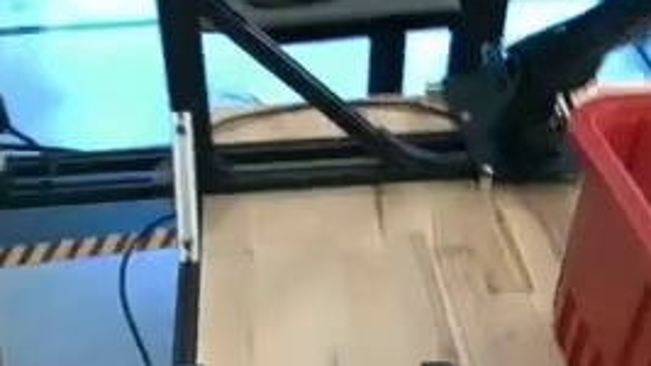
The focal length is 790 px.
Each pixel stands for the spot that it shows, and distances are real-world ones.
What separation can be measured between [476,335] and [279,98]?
427mm

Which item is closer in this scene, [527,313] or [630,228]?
[630,228]

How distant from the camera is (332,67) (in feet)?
3.516

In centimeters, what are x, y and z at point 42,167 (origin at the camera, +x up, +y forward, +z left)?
(1.9, 91.2, 33.4)

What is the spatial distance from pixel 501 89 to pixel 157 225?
0.406 m

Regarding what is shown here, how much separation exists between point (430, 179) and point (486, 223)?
0.090m

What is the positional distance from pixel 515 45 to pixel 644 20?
0.170 m

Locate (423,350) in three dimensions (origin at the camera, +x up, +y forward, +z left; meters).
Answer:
(-0.145, 0.685, -0.083)

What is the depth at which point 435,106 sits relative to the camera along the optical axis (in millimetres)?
979

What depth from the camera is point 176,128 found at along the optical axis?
799 mm

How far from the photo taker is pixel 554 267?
769 mm

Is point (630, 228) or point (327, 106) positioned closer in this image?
point (630, 228)

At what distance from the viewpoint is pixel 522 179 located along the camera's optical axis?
34.54 inches

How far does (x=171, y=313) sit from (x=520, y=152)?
414mm

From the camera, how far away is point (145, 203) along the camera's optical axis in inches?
35.24

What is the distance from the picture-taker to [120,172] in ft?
2.970

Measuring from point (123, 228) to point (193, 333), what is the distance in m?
0.227

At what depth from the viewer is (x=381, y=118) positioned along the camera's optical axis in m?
0.964

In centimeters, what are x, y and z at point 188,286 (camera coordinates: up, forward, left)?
(-10.0, 74.9, 13.2)

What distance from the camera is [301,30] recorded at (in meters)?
1.073
